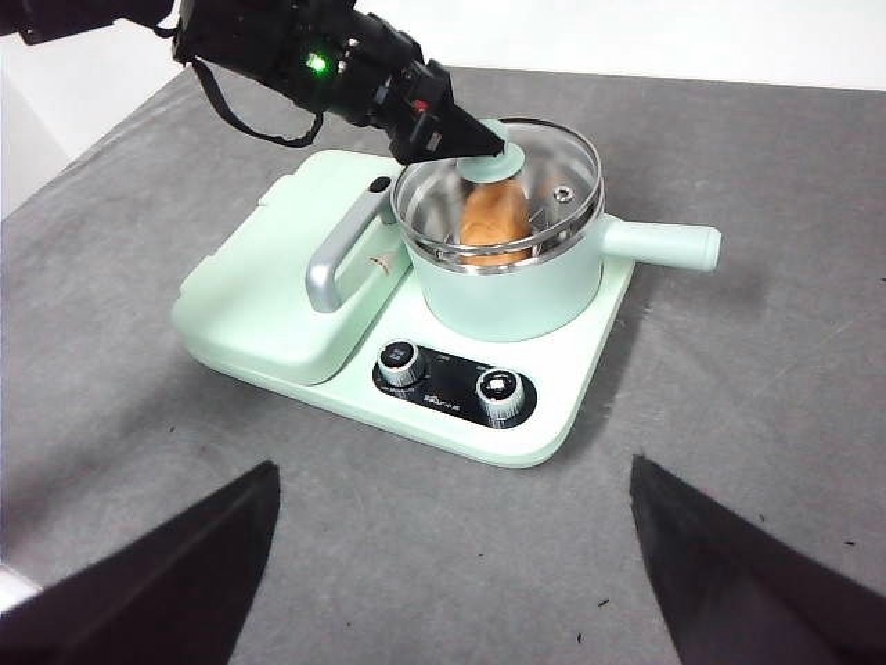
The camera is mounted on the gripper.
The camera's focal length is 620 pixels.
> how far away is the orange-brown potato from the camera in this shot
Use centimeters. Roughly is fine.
46
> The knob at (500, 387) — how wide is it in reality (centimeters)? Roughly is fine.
3
